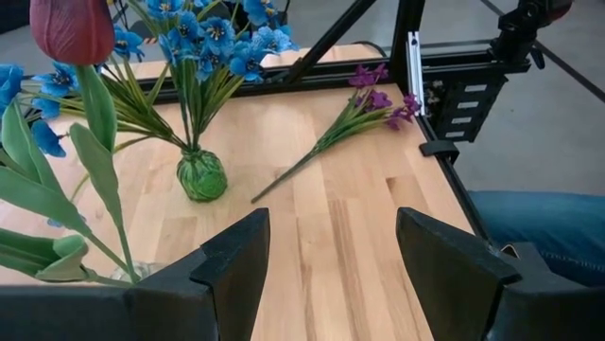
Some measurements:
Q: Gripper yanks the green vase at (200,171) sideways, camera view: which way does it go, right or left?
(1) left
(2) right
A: 2
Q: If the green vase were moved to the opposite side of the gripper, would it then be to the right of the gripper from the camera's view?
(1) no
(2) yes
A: 2
